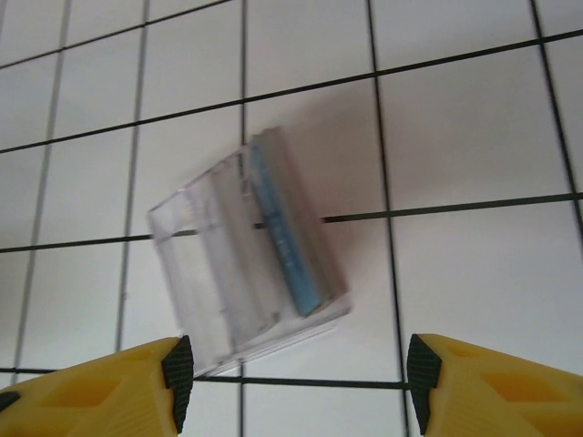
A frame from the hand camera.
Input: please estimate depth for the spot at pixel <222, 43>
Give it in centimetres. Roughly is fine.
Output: Around 29 cm
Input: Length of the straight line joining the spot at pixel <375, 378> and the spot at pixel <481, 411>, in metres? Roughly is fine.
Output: Around 0.16 m
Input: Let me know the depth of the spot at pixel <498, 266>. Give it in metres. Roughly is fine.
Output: Around 0.20 m
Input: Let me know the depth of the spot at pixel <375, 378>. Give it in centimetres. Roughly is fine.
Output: Around 21 cm
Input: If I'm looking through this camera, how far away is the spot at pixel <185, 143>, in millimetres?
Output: Around 284 mm
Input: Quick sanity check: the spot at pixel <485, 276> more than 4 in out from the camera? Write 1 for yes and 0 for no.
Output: 1
